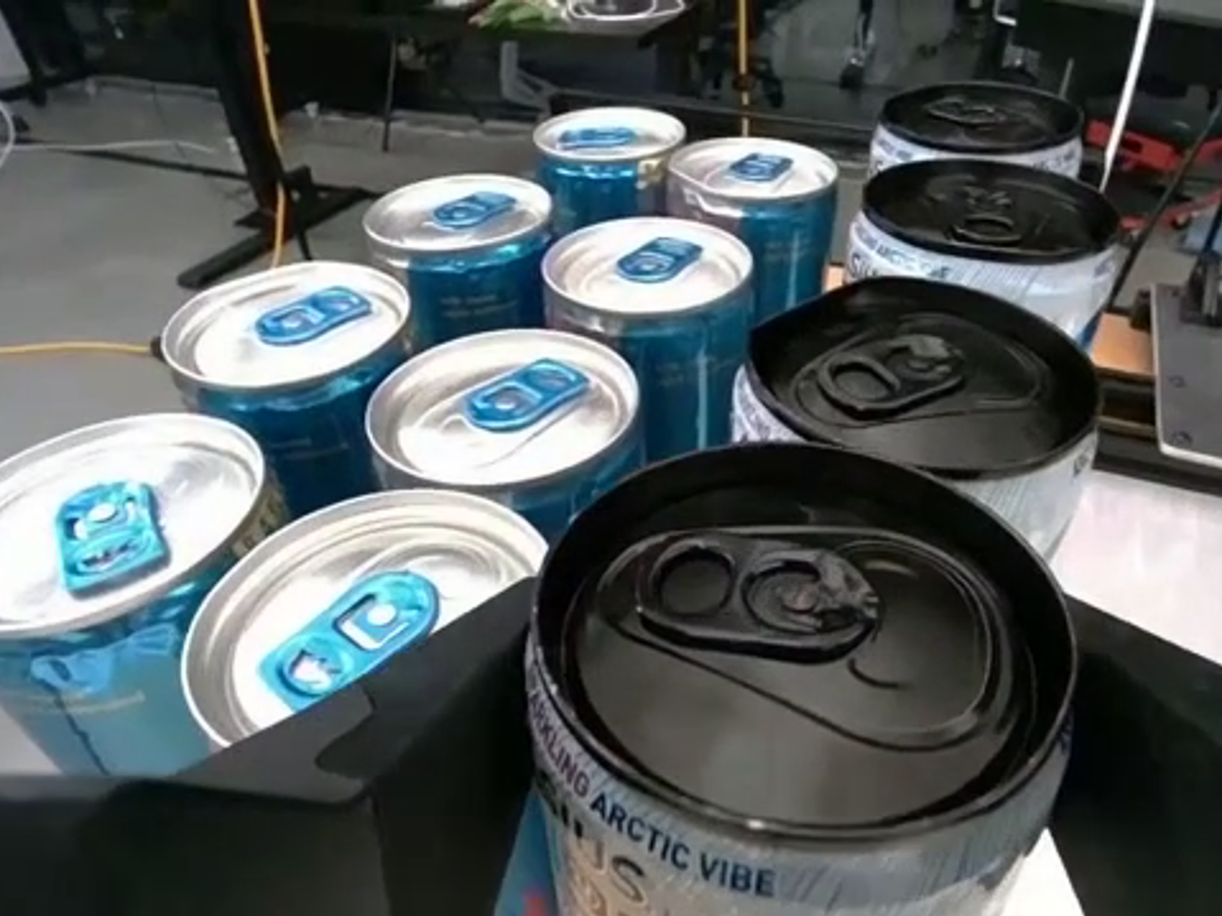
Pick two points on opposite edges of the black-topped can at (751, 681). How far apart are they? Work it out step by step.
Actual size ≈ 5.2 cm
Opposite edges: (529, 681), (1072, 681)
Size in the image = 1072 - 529 = 543 px
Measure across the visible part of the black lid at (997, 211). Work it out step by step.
Actual size ≈ 5.3 cm
Opposite edges: (863, 211), (1116, 211)
Size in the image = 1116 - 863 = 253 px
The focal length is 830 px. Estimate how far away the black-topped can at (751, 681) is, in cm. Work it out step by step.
Distance from the camera = focal length * actual size / size in the image = 830 * 5.2 / 543 = 7.9 cm
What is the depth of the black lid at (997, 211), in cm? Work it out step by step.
Distance from the camera = focal length * actual size / size in the image = 830 * 5.3 / 253 = 17.4 cm
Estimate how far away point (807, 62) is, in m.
3.266
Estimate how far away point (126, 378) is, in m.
2.031
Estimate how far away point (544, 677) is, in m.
0.078
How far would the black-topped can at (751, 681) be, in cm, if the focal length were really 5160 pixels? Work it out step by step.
Distance from the camera = focal length * actual size / size in the image = 5160 * 5.2 / 543 = 49.4 cm
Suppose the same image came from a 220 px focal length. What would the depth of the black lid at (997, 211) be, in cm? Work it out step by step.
Distance from the camera = focal length * actual size / size in the image = 220 * 5.3 / 253 = 4.6 cm
